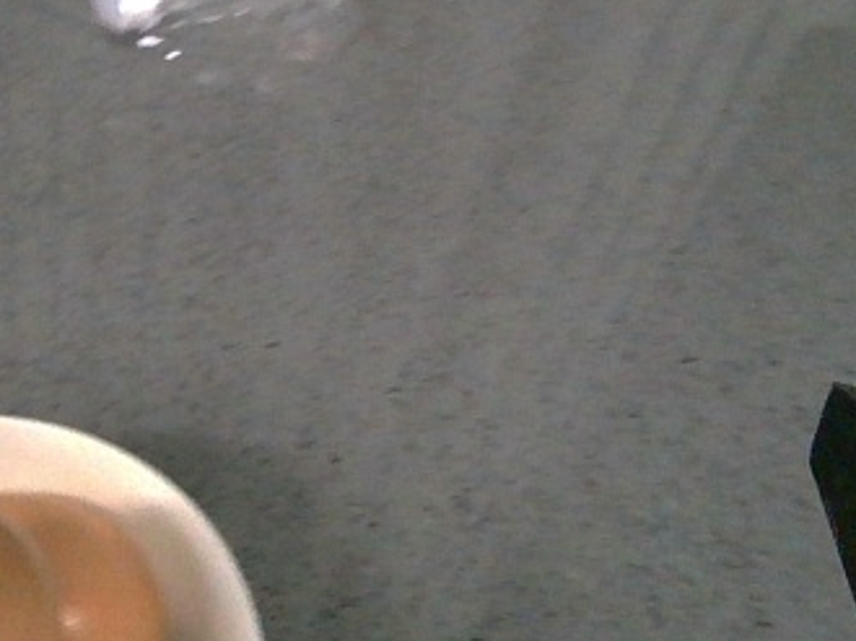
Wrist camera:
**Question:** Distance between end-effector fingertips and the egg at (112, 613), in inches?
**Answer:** 5.3 inches.

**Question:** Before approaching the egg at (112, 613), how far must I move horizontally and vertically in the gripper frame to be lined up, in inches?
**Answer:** Left 1.7 inches; down 4.3 inches.

